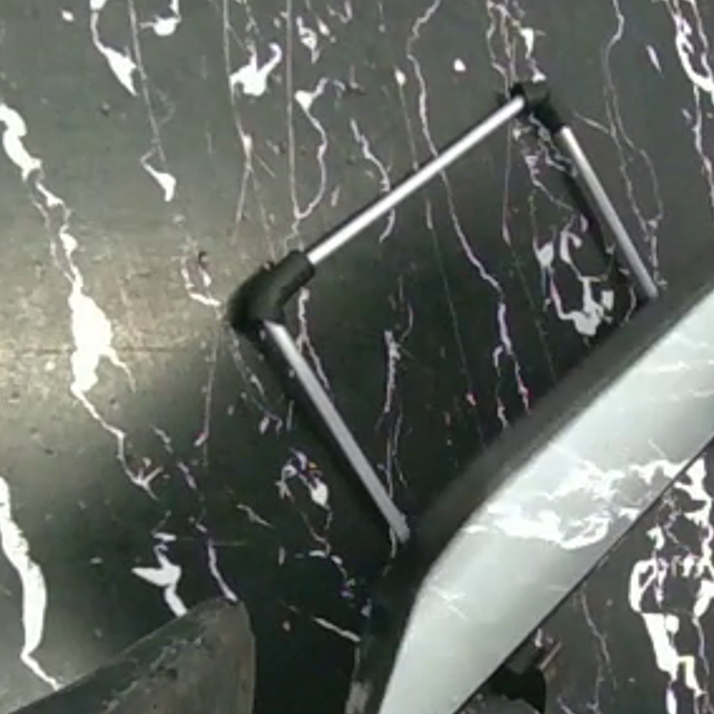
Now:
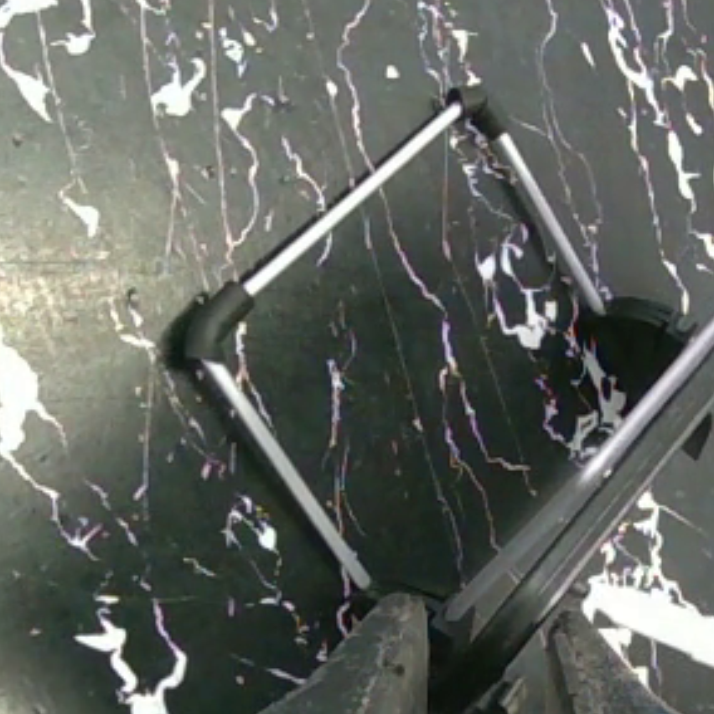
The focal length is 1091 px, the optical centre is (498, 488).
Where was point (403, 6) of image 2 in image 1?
[472, 4]
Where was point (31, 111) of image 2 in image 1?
[119, 85]
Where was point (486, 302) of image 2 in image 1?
[543, 287]
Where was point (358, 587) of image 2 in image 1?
[403, 549]
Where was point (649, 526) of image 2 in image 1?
[701, 517]
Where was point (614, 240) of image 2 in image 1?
[674, 235]
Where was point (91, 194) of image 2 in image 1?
[170, 162]
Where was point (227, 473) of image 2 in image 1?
[283, 429]
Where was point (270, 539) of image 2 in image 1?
[322, 495]
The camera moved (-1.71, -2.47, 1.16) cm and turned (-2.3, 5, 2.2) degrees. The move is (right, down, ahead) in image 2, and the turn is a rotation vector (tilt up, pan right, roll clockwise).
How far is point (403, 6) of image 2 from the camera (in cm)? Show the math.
Same point in image 1: (472, 4)
Lens distortion: small
Corrected for the turn = (472, 4) rotated by (2.3, -5, -2.2) degrees = (355, -50)
Parallax in y = -50 − 6 = -56 px
Pixels from centre = -50 − 488 = -538 px
Depth = (focal length × move down − pixels from centre × move ahead) ÷ parallax = (1091 × (-2.47) − (-538) × 1.16) ÷ (-56) = (-2694.77 − (-624.08)) ÷ (-56) = -2070.69 ÷ (-56) = 37.0 cm
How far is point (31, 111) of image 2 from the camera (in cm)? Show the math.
Same point in image 1: (119, 85)
Lens distortion: small
Corrected for the turn = (119, 85) rotated by (2.3, -5, -2.2) degrees = (-16, 36)
Parallax in y = 36 − 111 = -75 px
Pixels from centre = 36 − 488 = -452 px
Depth = (focal length × move down − pixels from centre × move ahead) ÷ parallax = (1091 × (-2.47) − (-452) × 1.16) ÷ (-75) = (-2694.77 − (-524.32)) ÷ (-75) = -2170.45 ÷ (-75) = 28.9 cm
